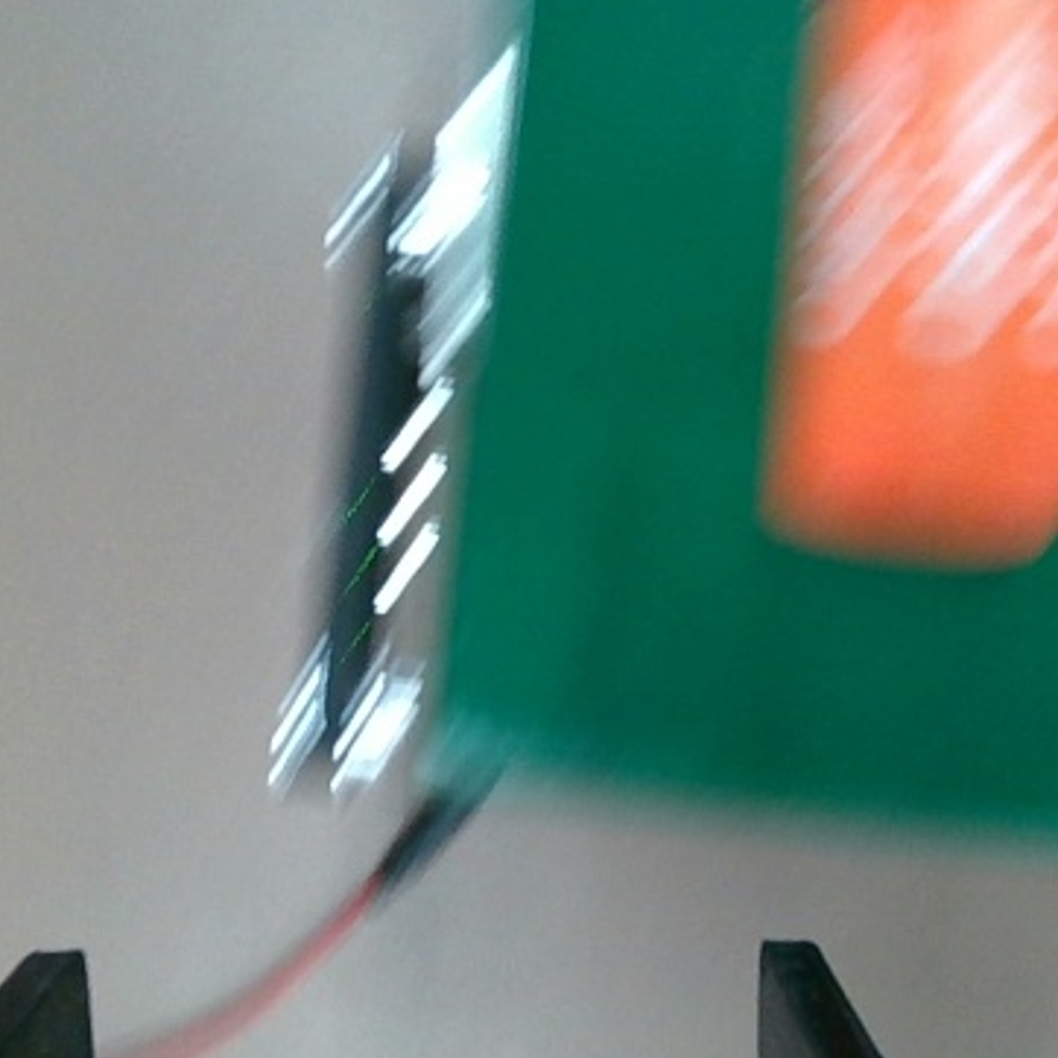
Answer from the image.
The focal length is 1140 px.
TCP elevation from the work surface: 12.9 centimetres
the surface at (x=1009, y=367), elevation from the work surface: 6.8 centimetres
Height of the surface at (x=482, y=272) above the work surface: 6.7 centimetres
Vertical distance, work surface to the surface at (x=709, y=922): 0.0 centimetres
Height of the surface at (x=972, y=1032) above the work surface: 0.0 centimetres
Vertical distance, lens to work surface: 27.0 centimetres
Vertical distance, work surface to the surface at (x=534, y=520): 6.6 centimetres
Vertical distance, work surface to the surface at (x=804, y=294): 6.7 centimetres
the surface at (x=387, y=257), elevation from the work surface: 4.0 centimetres
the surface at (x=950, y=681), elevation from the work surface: 6.5 centimetres
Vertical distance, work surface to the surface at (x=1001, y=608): 6.6 centimetres
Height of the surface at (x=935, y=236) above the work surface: 6.9 centimetres
